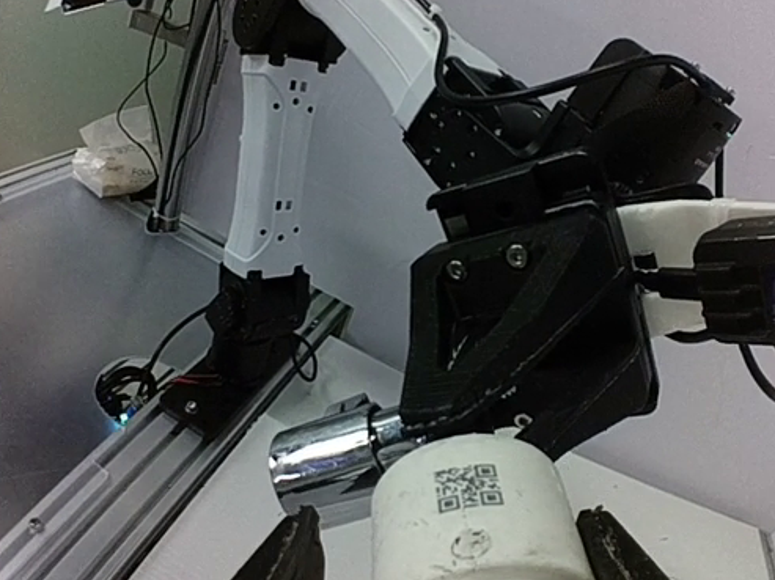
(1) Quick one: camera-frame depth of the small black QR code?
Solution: Roughly 82 mm.
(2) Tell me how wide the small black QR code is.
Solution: Roughly 10 mm.
